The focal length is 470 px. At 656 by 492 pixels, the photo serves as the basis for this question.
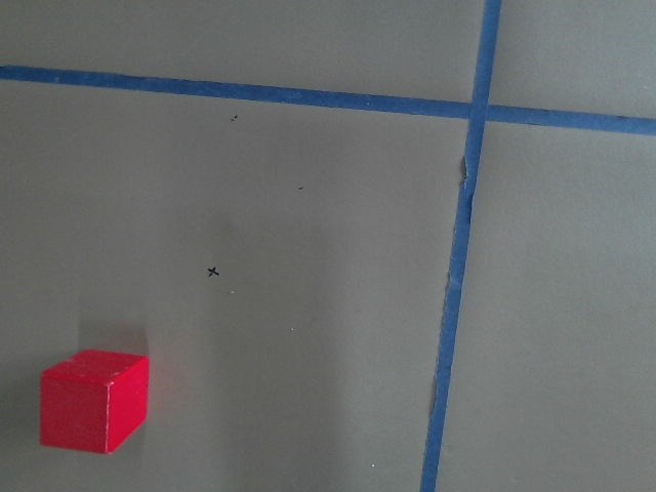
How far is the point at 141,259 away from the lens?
1.097 feet

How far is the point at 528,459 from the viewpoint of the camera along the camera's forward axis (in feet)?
1.056

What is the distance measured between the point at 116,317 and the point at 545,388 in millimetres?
302

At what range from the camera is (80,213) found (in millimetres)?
335

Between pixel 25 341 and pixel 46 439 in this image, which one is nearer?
pixel 46 439

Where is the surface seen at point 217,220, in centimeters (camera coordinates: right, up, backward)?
(-7.7, 1.6, -32.6)

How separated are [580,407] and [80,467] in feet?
1.188

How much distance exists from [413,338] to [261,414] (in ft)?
0.395

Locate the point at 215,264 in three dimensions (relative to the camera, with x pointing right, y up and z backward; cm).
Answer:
(-7.9, -1.4, -33.0)

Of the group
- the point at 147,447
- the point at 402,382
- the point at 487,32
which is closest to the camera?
the point at 487,32

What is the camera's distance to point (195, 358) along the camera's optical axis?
338mm

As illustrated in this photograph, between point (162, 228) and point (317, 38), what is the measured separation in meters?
0.165

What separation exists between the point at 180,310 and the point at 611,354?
0.292 metres

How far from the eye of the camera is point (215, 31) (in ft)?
1.031

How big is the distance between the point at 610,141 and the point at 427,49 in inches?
5.07

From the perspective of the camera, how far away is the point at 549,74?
29.7 centimetres

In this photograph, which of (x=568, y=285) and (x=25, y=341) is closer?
(x=568, y=285)

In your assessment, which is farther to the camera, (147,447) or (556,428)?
(147,447)

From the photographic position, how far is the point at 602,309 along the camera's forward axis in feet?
1.011

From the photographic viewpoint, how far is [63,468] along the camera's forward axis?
357 millimetres

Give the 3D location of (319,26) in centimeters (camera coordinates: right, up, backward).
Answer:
(-0.7, 14.2, -30.8)

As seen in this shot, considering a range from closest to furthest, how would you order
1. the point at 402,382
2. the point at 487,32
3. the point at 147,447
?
the point at 487,32, the point at 402,382, the point at 147,447

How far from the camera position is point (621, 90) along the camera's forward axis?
294mm
